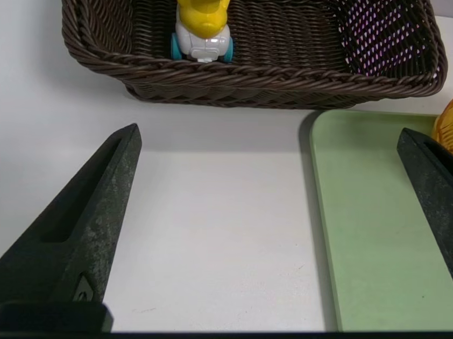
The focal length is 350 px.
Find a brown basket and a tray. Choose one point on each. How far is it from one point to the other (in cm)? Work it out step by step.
Brown basket: pixel (274, 86), depth ≈ 24.3 cm
Tray: pixel (382, 220), depth ≈ 32.6 cm
Gap in the image plane ≈ 15.7 cm
Depth gap = 32.6 − 24.3 = 8.3 cm
Straight-line distance = √(gap in the image plane² + depth gap²) = √(15.7² + 8.3²) = 17.8 cm
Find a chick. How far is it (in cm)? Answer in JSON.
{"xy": [205, 0], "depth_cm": 28.4}
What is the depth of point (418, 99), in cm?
40.4
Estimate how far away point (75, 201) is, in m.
0.084
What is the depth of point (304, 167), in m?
0.334
